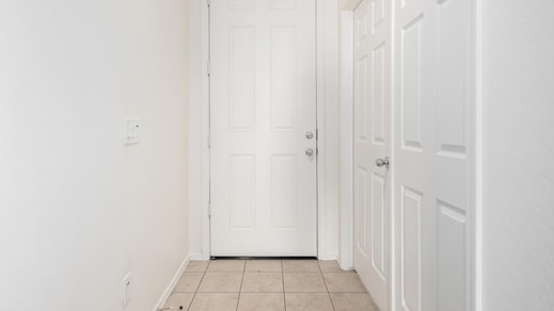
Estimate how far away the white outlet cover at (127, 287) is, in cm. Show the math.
Endpoints: (128, 273), (127, 304)
Real size ≈ 13.8 cm
Apparent size = √((128 − 127)² + (304 − 273)²) = 31 px
Focal length ≈ 330 px
Distance = focal length × real size / apparent size = 330 × 13.8 / 31 = 146.9 cm
